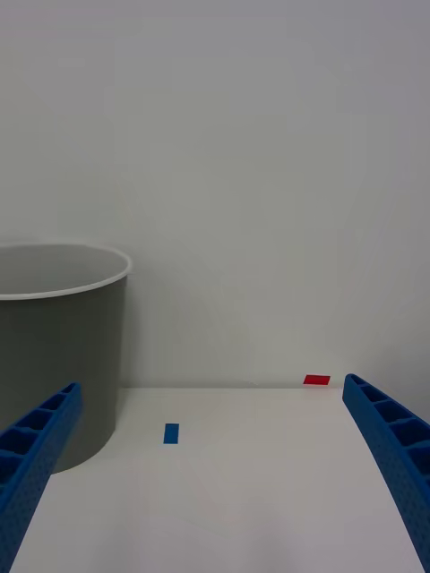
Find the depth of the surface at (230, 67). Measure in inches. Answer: About 16.5 in
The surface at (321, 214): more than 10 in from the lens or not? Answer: Yes
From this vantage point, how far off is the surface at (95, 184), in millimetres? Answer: About 457 mm
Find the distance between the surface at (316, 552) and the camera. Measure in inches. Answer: About 13.2 in
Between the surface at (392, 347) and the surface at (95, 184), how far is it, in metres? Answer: About 0.527 m
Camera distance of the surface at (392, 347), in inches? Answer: About 23.0 in
